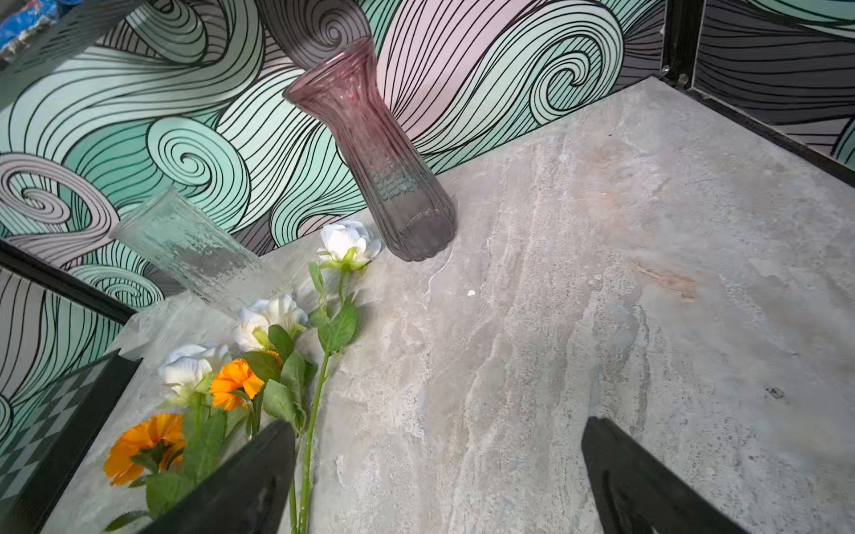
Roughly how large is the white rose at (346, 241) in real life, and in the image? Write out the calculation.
Real span ≈ 8.2 cm
Edge pixels: (321, 231), (376, 254)
Span in the image = sqrt((376 - 321)^2 + (254 - 231)^2) = 60 px
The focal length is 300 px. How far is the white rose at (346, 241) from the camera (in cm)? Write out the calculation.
Depth = focal length * real span / span in the image = 300 * 8.2 / 60 = 41.0 cm
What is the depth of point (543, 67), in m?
0.47
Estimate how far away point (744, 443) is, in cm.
18.0
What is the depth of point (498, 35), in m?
0.43
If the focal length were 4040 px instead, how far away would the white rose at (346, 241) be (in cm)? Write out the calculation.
Depth = focal length * real span / span in the image = 4040 * 8.2 / 60 = 552.1 cm
